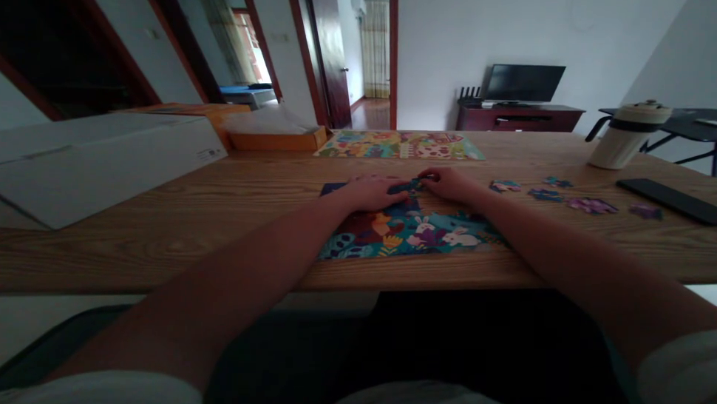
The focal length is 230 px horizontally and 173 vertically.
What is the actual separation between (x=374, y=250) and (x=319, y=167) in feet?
1.091

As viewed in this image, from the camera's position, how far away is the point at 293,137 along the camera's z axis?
0.655 m

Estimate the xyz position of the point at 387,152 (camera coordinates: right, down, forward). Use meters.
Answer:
(0.081, -0.186, 0.646)

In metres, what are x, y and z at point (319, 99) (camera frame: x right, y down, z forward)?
(-0.430, -1.487, 2.571)

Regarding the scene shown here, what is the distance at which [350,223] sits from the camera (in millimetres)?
378

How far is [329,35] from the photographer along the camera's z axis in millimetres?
2485

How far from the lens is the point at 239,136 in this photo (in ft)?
2.152

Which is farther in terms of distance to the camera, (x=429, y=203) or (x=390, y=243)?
(x=429, y=203)

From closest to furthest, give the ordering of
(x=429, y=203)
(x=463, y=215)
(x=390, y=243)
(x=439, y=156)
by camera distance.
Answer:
(x=390, y=243), (x=463, y=215), (x=429, y=203), (x=439, y=156)

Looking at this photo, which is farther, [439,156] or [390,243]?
[439,156]

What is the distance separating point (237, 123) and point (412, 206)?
539mm

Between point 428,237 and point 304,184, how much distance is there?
0.964 feet

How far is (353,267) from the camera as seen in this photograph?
29.7cm

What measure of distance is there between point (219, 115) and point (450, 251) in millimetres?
698

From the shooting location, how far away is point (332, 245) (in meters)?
0.342

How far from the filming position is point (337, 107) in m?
3.094

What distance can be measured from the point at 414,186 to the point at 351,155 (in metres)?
0.250

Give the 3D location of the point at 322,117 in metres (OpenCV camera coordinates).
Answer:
(-0.419, -1.317, 2.760)

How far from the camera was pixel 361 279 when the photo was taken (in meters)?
0.283

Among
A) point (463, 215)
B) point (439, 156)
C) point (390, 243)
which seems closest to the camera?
point (390, 243)

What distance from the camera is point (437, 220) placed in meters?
0.362

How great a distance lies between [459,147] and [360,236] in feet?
1.665
